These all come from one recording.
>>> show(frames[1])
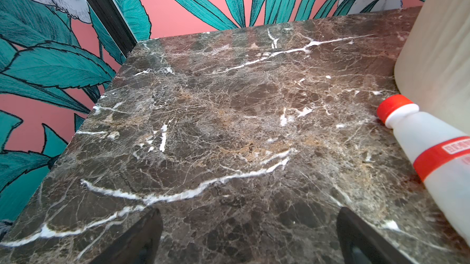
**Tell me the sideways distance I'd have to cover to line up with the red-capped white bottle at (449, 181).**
141 mm to the right.

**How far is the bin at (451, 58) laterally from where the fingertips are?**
179 mm to the right.

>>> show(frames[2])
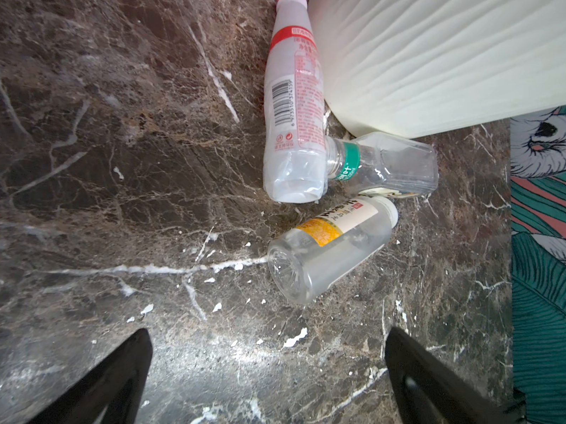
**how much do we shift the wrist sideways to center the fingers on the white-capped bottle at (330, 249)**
53 mm to the right.

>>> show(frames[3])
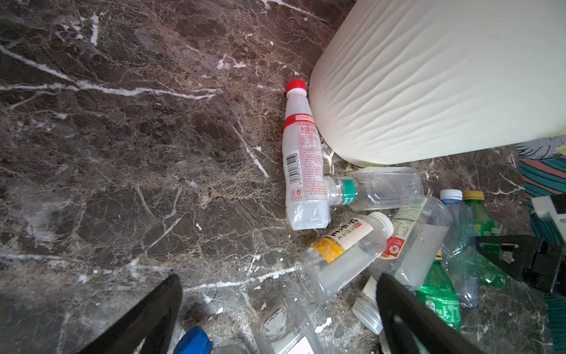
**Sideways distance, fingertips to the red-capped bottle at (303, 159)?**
32 mm to the right.

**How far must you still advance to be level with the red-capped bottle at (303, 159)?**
167 mm.

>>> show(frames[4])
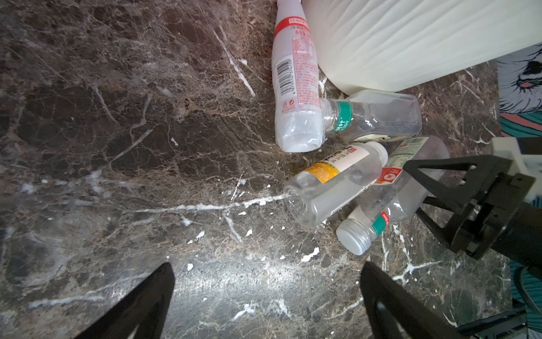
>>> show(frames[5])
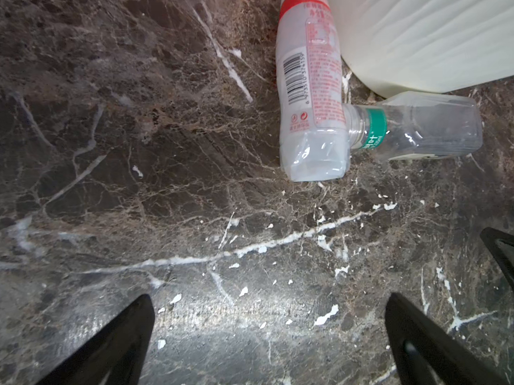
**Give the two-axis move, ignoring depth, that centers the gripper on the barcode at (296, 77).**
21 mm to the right; 67 mm up.

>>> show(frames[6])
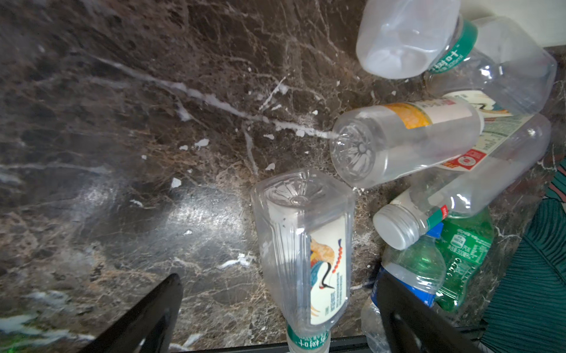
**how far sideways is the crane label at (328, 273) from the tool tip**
32 mm to the right.

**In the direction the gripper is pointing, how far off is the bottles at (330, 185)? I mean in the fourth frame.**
112 mm.

